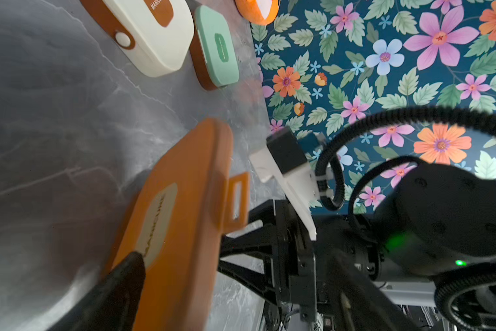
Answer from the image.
Question: Estimate how far the lid at (212, 27) sits to the left or right of the gripper tips.
Answer: 4 centimeters left

Question: In the camera's picture, would you move the gripper up or down to point at the lid at (212, 27)?
Answer: Up

Question: Forward gap along the approach axis between gripper tips and the lid at (212, 27)?
Answer: About 30 centimeters

